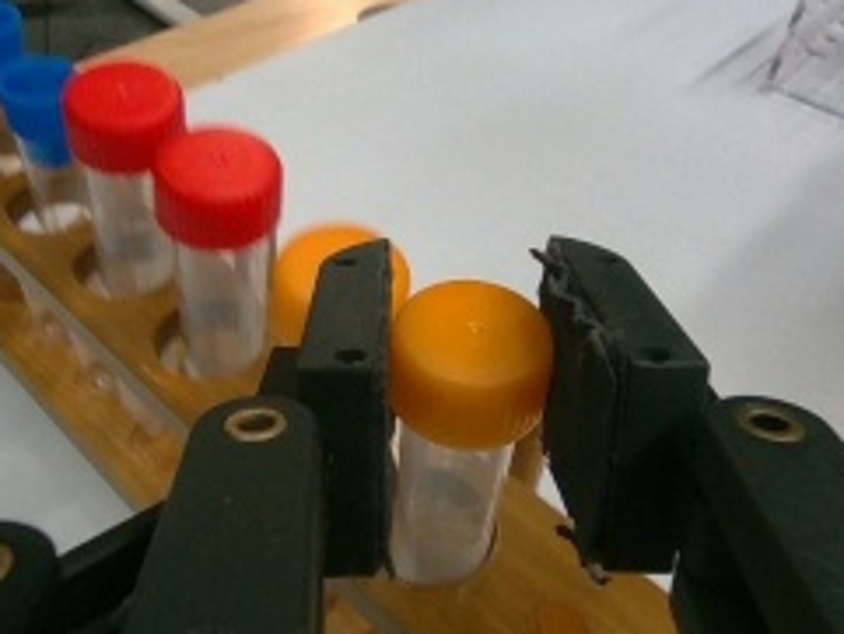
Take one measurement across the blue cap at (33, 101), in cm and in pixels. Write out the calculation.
Real size ~ 2.2 cm
Edges: (33, 57), (33, 162)
Apparent size = 162 - 57 = 105 px
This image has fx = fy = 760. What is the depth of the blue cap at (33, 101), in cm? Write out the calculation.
Depth = focal length * real size / apparent size = 760 * 2.2 / 105 = 15.9 cm
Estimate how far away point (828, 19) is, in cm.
38.0
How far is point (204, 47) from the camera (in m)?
0.454
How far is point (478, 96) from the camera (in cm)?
39.3
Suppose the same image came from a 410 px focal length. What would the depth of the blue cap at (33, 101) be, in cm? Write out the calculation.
Depth = focal length * real size / apparent size = 410 * 2.2 / 105 = 8.6 cm
